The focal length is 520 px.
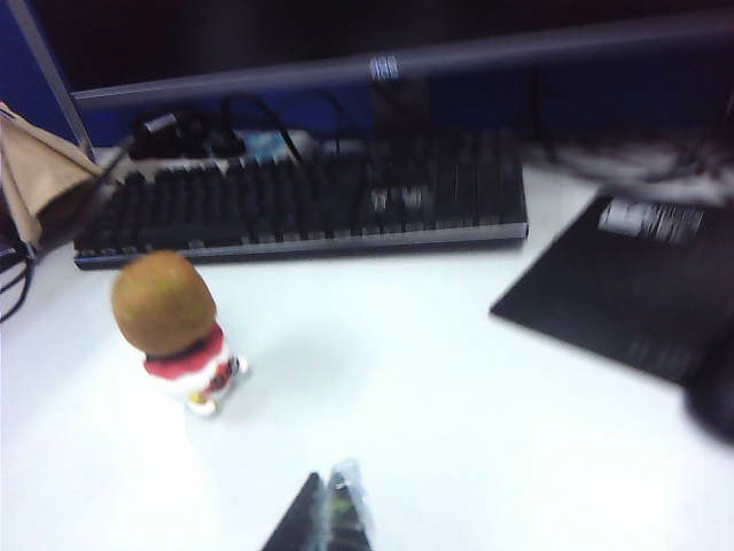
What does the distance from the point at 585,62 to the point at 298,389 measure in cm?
44.9

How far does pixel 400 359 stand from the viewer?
36.6cm

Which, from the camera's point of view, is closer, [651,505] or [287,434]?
[651,505]

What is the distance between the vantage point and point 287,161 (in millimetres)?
549

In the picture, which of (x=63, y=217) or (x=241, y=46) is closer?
(x=241, y=46)

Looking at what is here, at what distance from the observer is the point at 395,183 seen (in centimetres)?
49.2

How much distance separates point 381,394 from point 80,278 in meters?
0.349

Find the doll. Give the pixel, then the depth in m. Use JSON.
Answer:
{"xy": [194, 373], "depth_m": 0.327}

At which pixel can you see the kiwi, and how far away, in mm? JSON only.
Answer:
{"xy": [163, 303], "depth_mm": 299}

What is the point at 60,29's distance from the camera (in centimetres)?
48.0

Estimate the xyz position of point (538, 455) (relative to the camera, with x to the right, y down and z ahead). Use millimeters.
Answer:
(92, 102, 294)

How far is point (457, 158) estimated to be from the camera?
492 mm

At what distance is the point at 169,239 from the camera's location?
495 mm

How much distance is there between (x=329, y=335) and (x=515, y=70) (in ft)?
1.209

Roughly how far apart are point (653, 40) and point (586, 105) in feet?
0.505

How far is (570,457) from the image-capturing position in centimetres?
28.9

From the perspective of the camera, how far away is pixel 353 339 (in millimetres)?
389

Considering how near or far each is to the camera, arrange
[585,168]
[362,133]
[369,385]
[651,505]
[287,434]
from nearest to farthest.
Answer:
[651,505], [287,434], [369,385], [585,168], [362,133]

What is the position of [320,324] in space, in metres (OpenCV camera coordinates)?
(-0.042, 0.039, 0.408)
